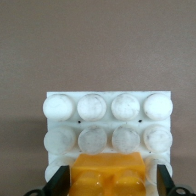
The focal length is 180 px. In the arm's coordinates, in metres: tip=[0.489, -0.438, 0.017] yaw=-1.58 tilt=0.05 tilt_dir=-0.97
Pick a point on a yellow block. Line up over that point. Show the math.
Yellow block: pixel (106, 182)
Spot straight below the gripper: (113, 171)
Error right in the image ≈ -0.005 m
Error up in the image ≈ 0.001 m
Image right, in the arm's axes = (cos(yaw), sin(yaw)) = (cos(-1.58), sin(-1.58)) = (-0.009, -1.000)
Image up, in the arm's axes = (-sin(yaw), cos(yaw)) = (1.000, -0.009)
Move = error right · image right + error up · image up = -0.005 · (-0.009, -1.000) + 0.001 · (1.000, -0.009) = (0.001, 0.005) m
New position = tip + move = (0.489, -0.438) + (0.001, 0.005) = (0.490, -0.433) m
Distance to move = √(0.001² + 0.005²) = 0.005 m
Already lined up (within 0.02 m)? 0.005 < 0.02, so yes
